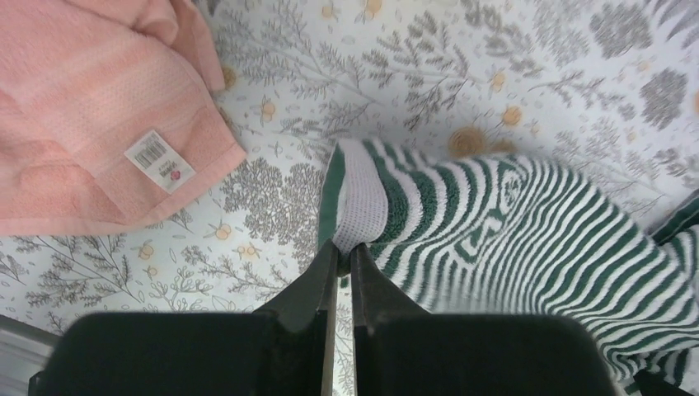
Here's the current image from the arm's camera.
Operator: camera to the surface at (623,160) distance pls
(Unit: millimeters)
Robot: Somewhere near 383 mm.
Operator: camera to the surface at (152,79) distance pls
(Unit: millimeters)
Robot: Somewhere near 266 mm.
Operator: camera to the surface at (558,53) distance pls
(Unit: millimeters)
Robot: Somewhere near 349 mm.
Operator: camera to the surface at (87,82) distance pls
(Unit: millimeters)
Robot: Somewhere near 250 mm.
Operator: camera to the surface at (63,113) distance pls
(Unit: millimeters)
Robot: Somewhere near 251 mm.
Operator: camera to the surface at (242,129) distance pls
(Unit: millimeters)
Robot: Somewhere near 310 mm.
